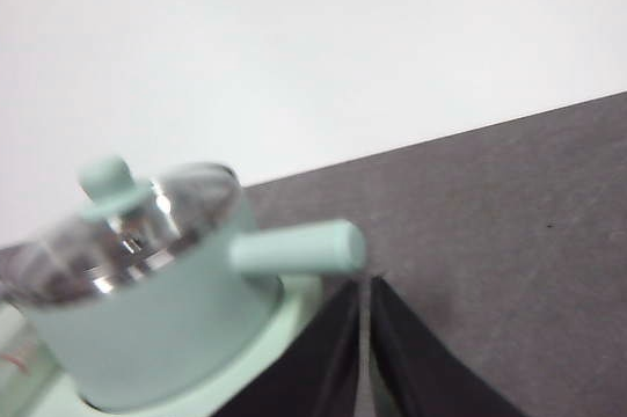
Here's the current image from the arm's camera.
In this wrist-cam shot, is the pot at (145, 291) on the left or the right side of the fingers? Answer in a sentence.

With respect to the fingers, the pot at (145, 291) is located on the left.

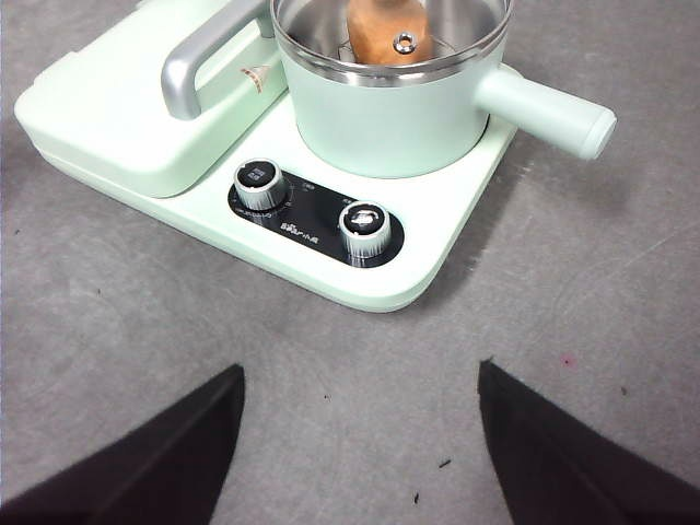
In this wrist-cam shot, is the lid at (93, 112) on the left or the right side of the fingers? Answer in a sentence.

With respect to the fingers, the lid at (93, 112) is located on the left.

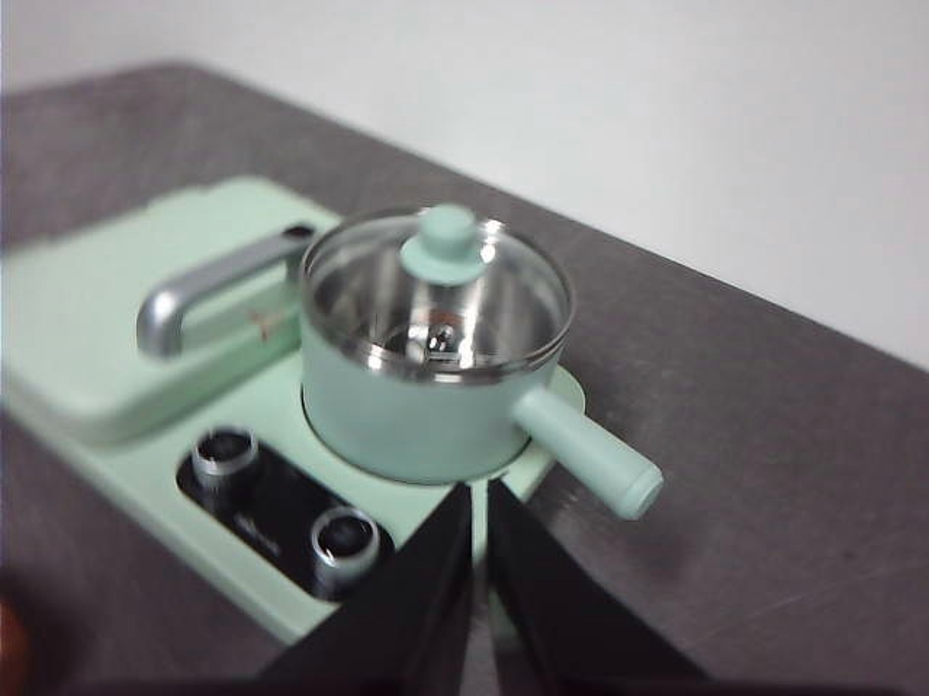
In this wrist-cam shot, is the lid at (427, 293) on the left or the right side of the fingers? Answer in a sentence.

With respect to the fingers, the lid at (427, 293) is located on the left.

